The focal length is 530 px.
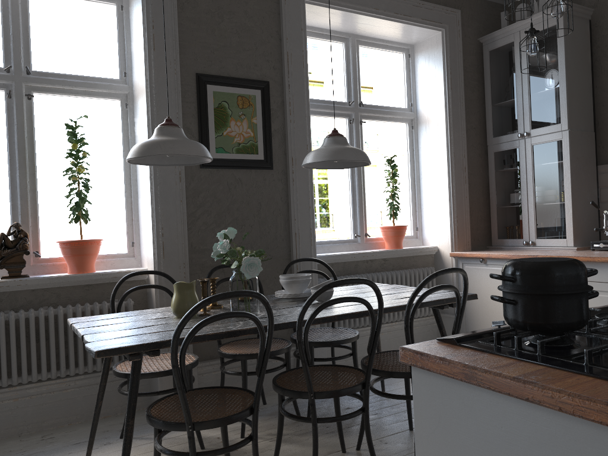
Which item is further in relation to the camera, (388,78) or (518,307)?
(388,78)

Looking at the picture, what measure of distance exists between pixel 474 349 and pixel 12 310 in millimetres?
2834

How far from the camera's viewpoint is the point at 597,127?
4267 millimetres

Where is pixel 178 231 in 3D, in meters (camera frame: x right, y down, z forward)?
(-0.93, 0.02, 3.31)

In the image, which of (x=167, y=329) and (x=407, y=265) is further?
(x=407, y=265)

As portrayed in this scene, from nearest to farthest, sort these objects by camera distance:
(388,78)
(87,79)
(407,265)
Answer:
(87,79) → (407,265) → (388,78)

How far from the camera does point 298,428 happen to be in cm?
295

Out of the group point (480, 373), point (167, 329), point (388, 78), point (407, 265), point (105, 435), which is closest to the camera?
point (480, 373)

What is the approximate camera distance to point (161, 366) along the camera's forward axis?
2.72 meters

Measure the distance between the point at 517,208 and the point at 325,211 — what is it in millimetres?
4366

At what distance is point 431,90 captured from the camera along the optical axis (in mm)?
4684

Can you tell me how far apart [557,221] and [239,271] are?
9.41 feet

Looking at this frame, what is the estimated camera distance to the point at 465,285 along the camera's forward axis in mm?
2485

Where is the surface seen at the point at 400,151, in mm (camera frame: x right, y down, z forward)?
(1314, -1369, 9365)

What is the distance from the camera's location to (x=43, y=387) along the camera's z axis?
3.08m

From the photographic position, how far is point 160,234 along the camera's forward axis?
3.26 meters

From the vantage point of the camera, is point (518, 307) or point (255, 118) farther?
point (255, 118)

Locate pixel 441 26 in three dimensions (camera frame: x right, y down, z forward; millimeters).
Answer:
(986, -1732, 4518)

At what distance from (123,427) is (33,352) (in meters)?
0.68

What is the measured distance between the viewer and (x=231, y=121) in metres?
3.53

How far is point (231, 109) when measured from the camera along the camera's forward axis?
139 inches

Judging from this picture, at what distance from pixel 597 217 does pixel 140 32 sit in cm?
363

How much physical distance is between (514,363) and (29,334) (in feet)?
9.82
